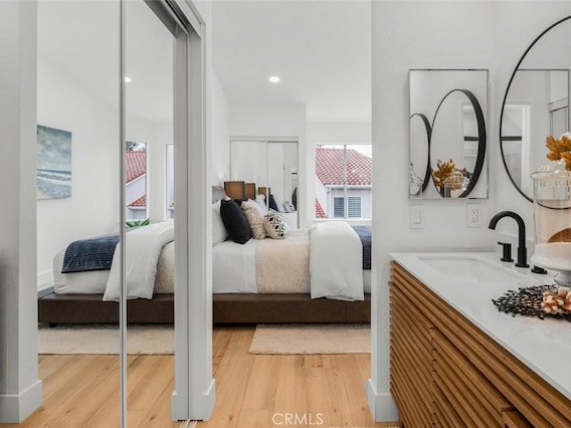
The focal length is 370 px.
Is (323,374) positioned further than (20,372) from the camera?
Yes

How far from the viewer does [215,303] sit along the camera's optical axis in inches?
122

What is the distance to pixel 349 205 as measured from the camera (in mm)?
8006

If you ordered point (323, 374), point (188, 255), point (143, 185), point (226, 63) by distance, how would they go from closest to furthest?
point (143, 185), point (188, 255), point (323, 374), point (226, 63)

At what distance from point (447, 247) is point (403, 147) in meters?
0.58

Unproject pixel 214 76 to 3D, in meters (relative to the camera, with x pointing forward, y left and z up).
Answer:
(4.88, 0.94, 1.82)

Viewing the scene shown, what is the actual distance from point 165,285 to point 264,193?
15.5 feet

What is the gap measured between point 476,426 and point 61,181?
117 centimetres

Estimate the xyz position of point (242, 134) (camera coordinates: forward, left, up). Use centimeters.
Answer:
(625, 72, 136)

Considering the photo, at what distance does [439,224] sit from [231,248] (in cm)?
185

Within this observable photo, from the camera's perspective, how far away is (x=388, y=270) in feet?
6.33

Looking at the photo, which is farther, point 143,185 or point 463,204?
point 463,204

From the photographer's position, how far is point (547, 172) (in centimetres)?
123

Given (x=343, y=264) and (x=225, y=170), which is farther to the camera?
(x=225, y=170)

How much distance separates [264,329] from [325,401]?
111 cm

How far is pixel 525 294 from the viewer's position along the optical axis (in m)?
1.00

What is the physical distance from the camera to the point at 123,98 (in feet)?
4.25

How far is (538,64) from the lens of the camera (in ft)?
5.05

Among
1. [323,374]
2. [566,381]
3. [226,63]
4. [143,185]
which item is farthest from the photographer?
[226,63]

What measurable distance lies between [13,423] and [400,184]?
1742 mm

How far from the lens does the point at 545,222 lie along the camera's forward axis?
1223mm

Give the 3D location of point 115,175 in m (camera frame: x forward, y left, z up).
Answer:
(1.26, 0.58, 0.13)

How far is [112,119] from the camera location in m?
1.23
